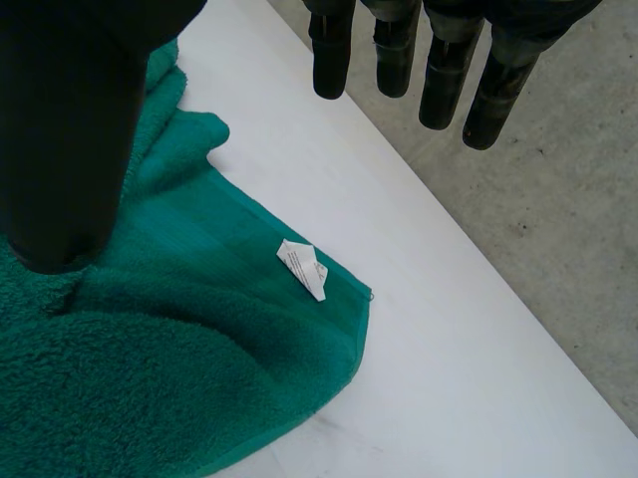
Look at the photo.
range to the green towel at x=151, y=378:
15.7 centimeters
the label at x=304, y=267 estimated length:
4.8 centimeters
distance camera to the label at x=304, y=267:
31.0 centimeters
